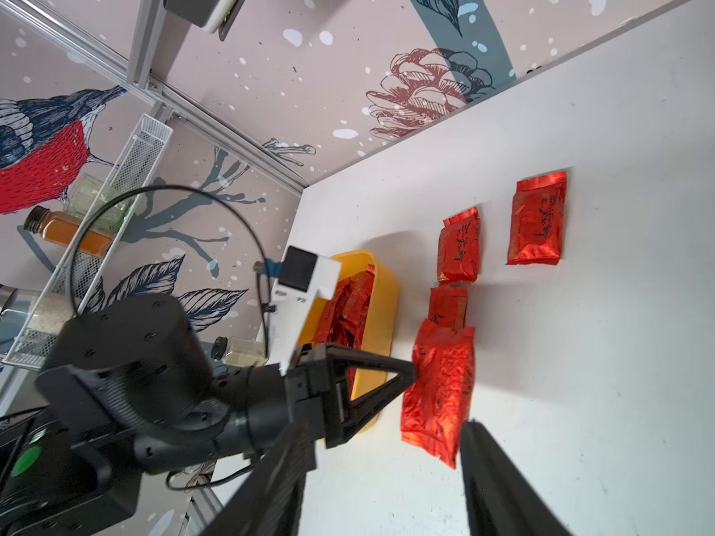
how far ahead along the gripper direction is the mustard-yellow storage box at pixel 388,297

299 mm

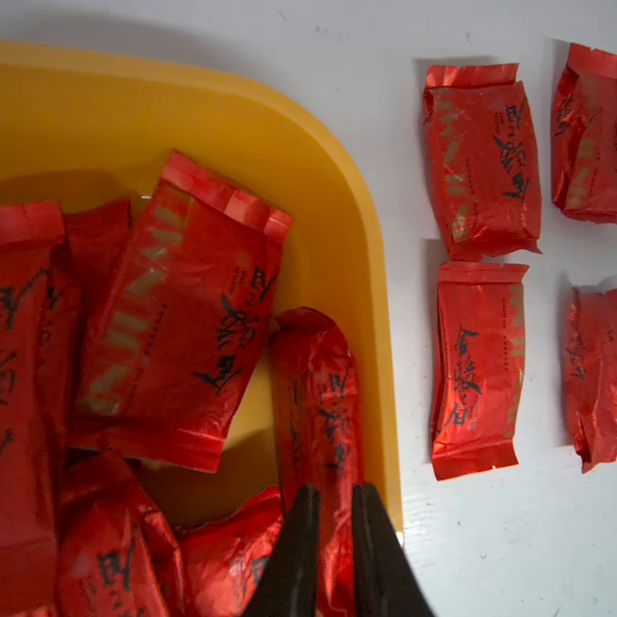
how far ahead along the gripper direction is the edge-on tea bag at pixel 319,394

22 mm

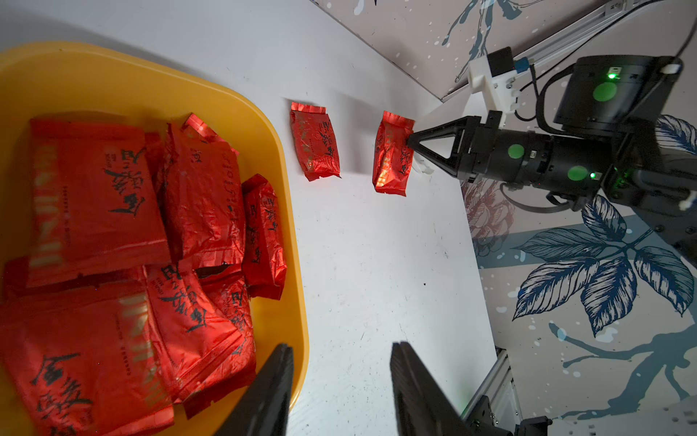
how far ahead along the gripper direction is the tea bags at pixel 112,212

64 mm

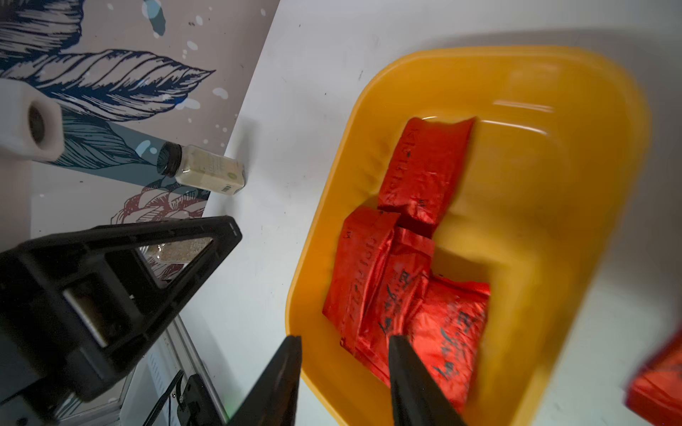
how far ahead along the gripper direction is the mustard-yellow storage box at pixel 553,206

87 mm

